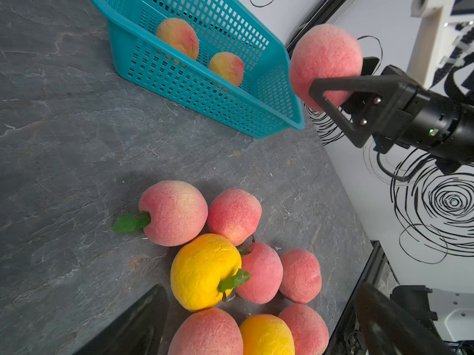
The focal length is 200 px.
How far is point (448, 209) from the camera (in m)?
0.570
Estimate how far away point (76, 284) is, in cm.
19.0
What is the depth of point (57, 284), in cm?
18.2
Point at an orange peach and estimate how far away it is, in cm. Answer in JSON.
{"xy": [226, 64], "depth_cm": 38.3}
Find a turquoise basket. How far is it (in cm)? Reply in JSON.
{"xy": [260, 107], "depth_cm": 33.3}
